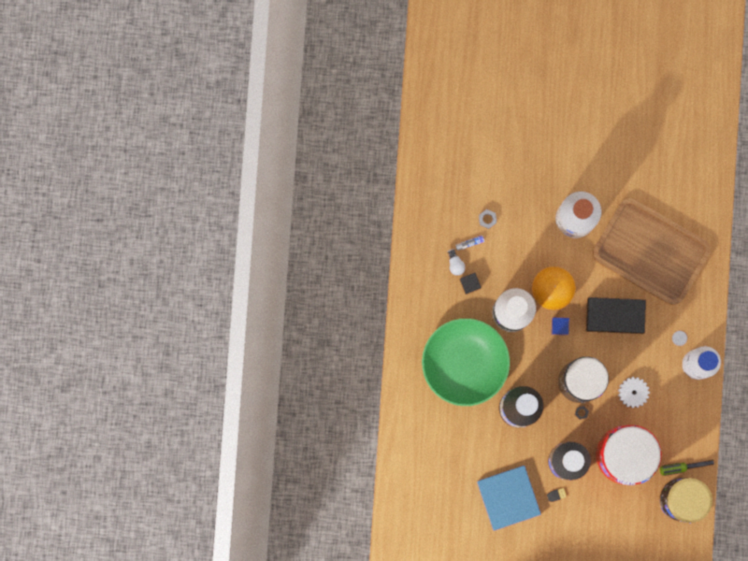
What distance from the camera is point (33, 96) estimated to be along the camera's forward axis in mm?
4833

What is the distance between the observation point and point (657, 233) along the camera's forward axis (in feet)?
12.905

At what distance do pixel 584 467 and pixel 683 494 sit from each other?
0.492 feet

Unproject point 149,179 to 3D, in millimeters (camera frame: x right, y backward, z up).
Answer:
(-425, -4822, 190)

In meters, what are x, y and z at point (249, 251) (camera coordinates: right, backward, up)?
(-0.171, -3.491, 0.039)

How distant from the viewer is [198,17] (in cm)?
484.4

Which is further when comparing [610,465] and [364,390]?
[364,390]

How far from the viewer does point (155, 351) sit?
188.92 inches

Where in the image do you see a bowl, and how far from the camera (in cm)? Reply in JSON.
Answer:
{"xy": [466, 362], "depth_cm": 391.8}

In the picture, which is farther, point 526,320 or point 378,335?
point 378,335

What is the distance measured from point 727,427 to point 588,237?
3.205 feet

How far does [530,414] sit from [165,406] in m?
1.231

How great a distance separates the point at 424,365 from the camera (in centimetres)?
388.6

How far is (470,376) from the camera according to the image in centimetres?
391.7

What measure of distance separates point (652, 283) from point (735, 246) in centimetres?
92.3

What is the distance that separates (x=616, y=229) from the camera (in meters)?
3.934

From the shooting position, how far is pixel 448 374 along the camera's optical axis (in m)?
3.917
